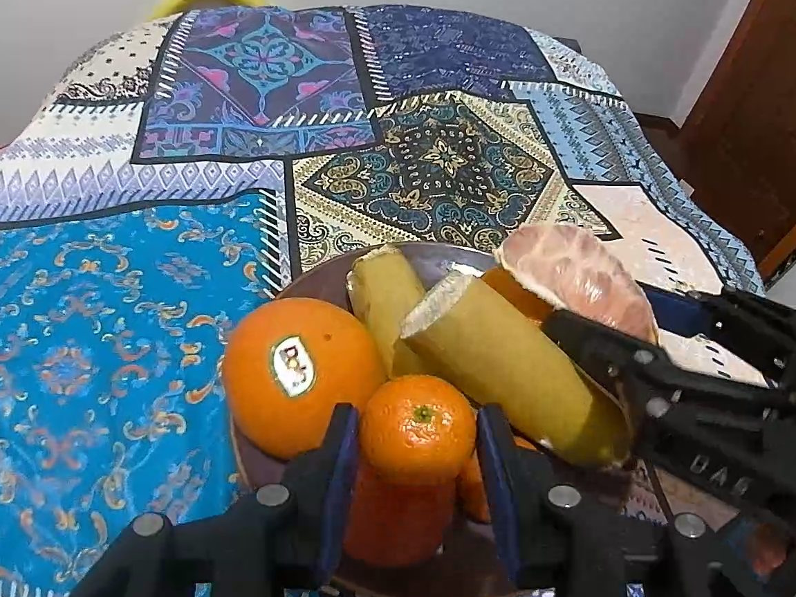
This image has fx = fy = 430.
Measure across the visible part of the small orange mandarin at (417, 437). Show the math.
Physical size ~ 3.1 cm
Opposite edges: (417, 375), (417, 485)
Size in pixels = 485 - 375 = 110 px
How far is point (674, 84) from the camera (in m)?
1.583
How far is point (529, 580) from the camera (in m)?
0.065
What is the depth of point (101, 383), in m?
0.162
